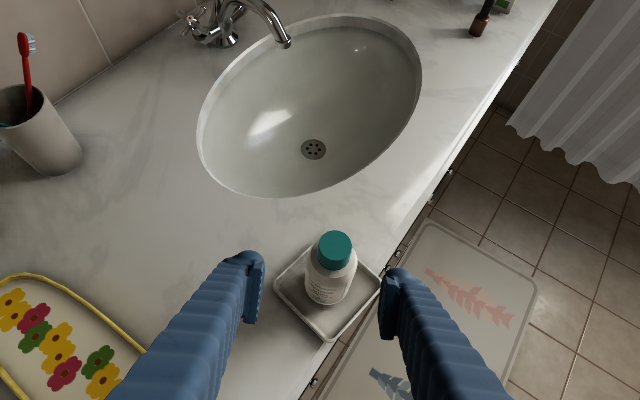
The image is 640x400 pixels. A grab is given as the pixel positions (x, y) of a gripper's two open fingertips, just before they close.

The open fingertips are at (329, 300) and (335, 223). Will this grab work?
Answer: Yes

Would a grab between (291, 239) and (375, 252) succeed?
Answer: Yes

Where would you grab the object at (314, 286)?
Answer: [[298, 253], [364, 270]]

